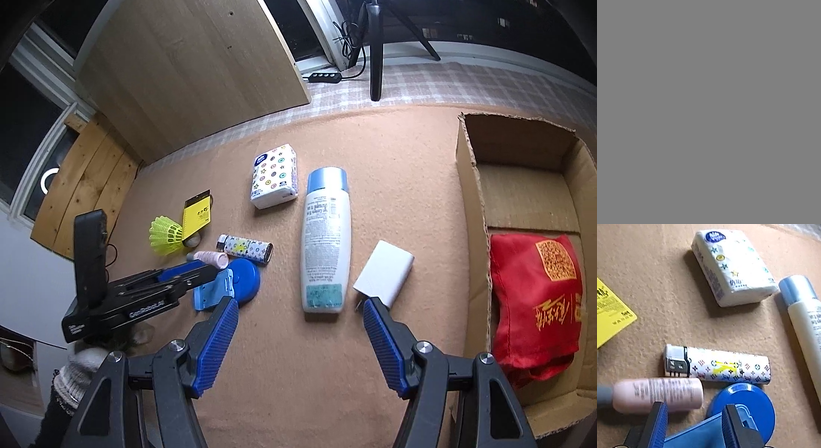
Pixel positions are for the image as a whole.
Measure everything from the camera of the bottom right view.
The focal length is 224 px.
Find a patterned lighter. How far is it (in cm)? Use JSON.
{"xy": [718, 366], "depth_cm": 15.0}
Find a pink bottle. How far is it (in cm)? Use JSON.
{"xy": [653, 395], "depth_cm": 12.3}
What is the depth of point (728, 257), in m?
0.17
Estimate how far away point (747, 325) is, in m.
0.18
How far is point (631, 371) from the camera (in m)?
0.14
